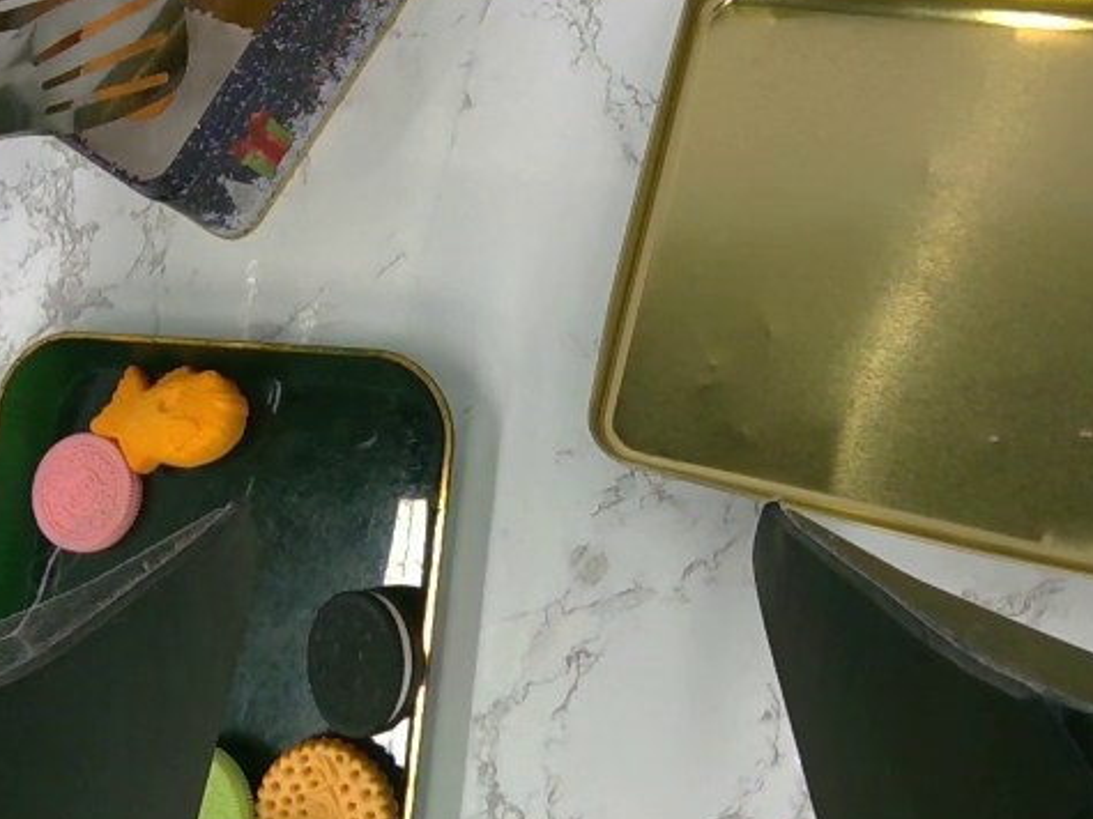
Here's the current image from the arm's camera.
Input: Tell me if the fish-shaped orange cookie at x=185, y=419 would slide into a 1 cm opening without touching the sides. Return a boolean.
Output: false
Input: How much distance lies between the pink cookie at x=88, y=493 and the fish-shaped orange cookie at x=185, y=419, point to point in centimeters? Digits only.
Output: 5.5
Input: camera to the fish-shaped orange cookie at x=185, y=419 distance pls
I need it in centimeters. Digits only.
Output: 31.5
